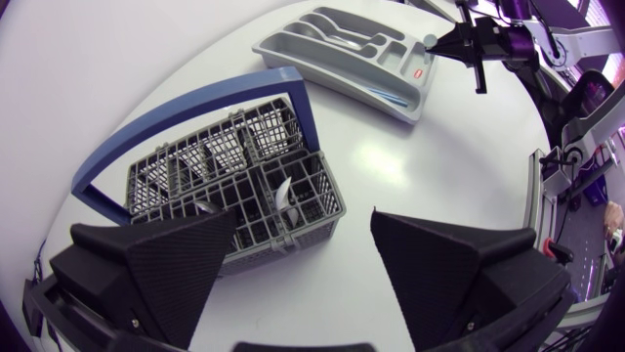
[request] Guess how far point (469, 49) is from the lens.
A) 411 millimetres
B) 240 millimetres
[reply] B)
[request] Guess how far point (243, 189) is from the lens.
A) 191 millimetres
B) 293 millimetres
[reply] A)
[request] Guess how far point (241, 118) is from the lens.
A) 349 millimetres
B) 234 millimetres
[reply] B)
[request] Guess how far point (392, 151) is from the lens.
A) 214 millimetres
B) 531 millimetres
C) 337 millimetres
[reply] C)
[request] Guess how far point (352, 312) is from the lens.
A) 460 millimetres
B) 225 millimetres
[reply] B)
[request] Guess how far point (167, 207) is from the lens.
A) 102 millimetres
B) 186 millimetres
[reply] B)
